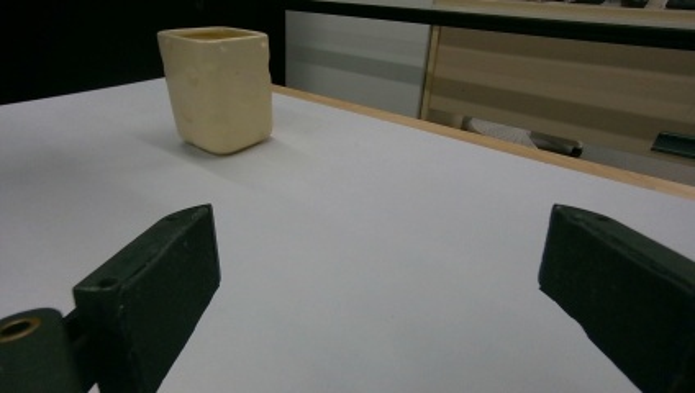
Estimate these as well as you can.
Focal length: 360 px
**Before the grasp: does the beige square cup fit within a 13 cm grip aperture? Answer yes or no.**
Yes.

**From this vantage point, how far off is the beige square cup?**
30.5 cm.

